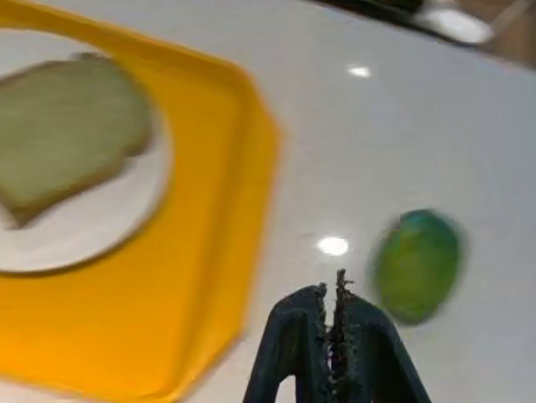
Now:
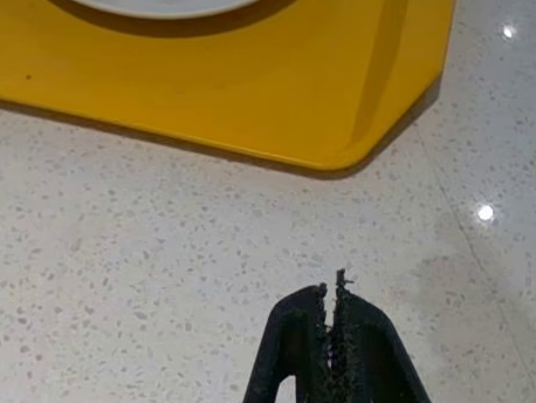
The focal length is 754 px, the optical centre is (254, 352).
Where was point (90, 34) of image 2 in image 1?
out of view
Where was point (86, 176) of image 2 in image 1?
out of view
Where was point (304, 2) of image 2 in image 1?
[135, 248]
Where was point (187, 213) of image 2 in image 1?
out of view
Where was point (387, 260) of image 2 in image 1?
out of view
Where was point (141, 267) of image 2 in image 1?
out of view
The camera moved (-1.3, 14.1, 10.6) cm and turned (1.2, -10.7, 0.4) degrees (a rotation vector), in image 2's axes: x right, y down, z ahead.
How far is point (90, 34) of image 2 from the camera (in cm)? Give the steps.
Same point in image 1: out of view, so can't triangulate
Estimated depth ≈ 42.2 cm
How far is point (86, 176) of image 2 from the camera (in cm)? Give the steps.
Same point in image 1: out of view, so can't triangulate
Estimated depth ≈ 38.7 cm
